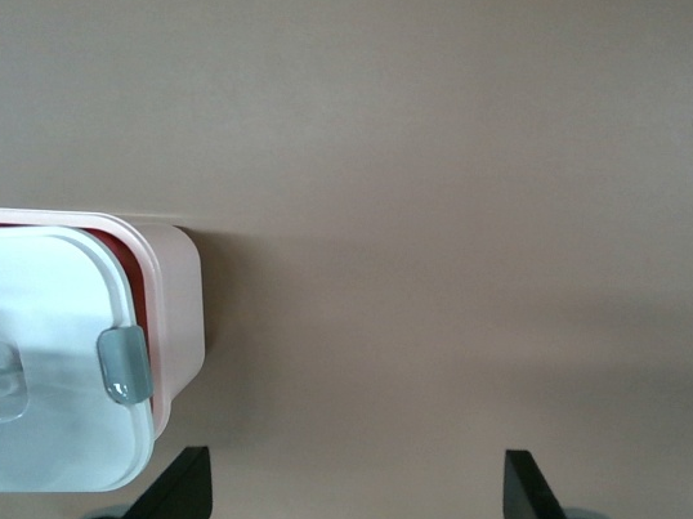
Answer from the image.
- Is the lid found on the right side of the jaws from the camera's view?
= No.
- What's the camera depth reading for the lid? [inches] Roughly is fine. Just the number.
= 16
